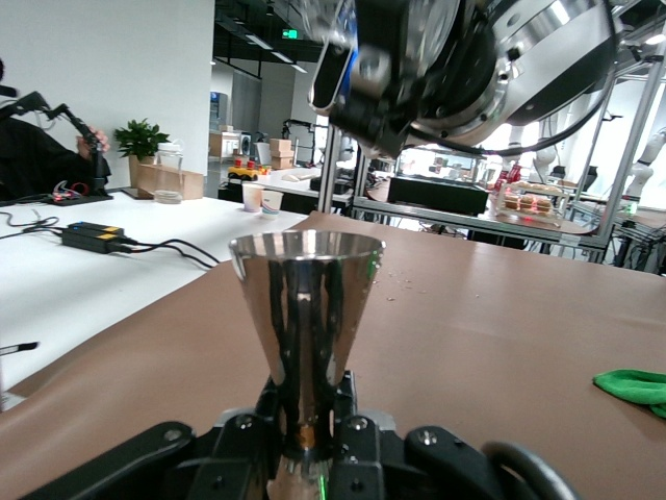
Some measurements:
As seen in the photo, which lies farther from the camera: the silver cup located at 306,310 or the surface at 219,466?
Answer: the silver cup located at 306,310
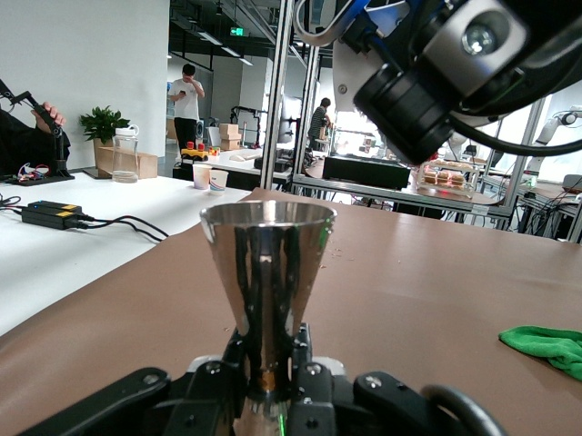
As seen in the photo, which lies farther from the camera: the surface at 343,282 or the surface at 311,383?
Answer: the surface at 343,282
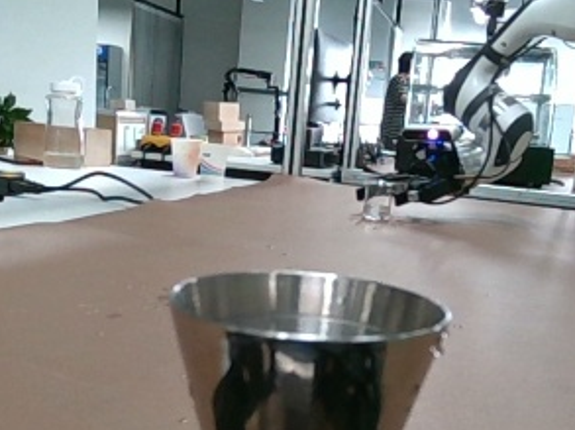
As seen in the photo, which lies farther from the camera: the surface at 395,187 or the surface at 524,338?
Answer: the surface at 395,187
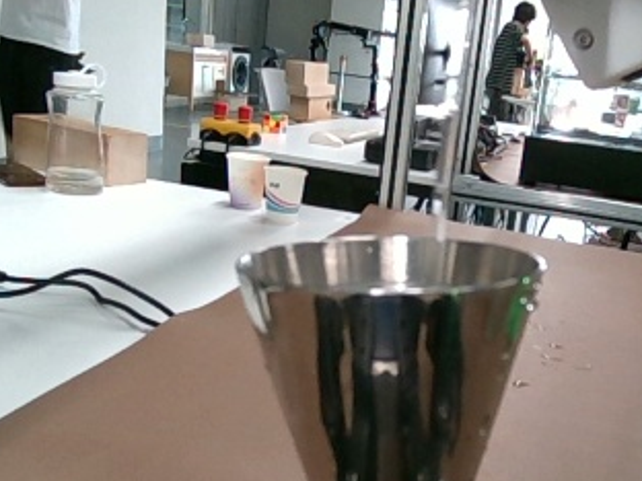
As seen in the photo, which lies farther from the camera: the jigger located at 385,403 or the surface at 114,338?
Answer: the surface at 114,338
